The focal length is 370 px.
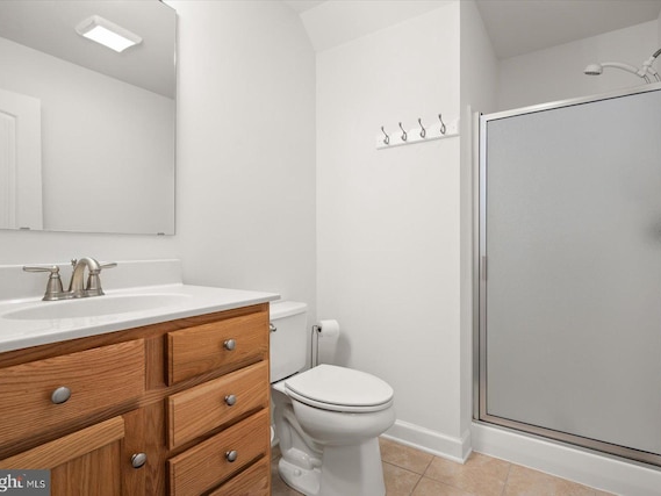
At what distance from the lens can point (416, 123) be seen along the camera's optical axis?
1922mm

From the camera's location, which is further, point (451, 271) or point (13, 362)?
point (451, 271)

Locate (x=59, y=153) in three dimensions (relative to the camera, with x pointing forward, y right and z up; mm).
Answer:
(1210, -868, 303)

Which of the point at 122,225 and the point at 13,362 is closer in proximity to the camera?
the point at 13,362

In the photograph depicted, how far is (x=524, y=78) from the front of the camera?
258 cm

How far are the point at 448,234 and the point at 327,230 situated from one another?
0.75m

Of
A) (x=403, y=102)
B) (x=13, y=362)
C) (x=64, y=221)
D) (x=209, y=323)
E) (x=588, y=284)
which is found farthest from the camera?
(x=403, y=102)

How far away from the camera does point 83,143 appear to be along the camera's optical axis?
1.27m

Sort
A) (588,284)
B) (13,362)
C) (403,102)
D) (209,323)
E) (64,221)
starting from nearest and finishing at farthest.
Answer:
(13,362)
(209,323)
(64,221)
(588,284)
(403,102)

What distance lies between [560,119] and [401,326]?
130cm

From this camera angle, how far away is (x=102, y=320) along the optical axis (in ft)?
2.66

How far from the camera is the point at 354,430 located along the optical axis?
1374mm

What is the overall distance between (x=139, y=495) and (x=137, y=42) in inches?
58.0

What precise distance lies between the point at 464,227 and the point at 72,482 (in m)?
1.71

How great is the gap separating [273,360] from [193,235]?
644mm

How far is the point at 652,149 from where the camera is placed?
1.54 meters

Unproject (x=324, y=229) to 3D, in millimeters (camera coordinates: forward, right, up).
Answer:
(2272, -33, 115)

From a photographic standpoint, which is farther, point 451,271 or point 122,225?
point 451,271

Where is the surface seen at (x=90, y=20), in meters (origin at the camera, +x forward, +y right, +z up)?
(1.28, -0.82, 0.78)

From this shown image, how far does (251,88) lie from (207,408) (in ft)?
4.89

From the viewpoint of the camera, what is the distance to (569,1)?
198 centimetres

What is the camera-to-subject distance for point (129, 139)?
139cm

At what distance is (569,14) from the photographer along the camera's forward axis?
6.87 feet
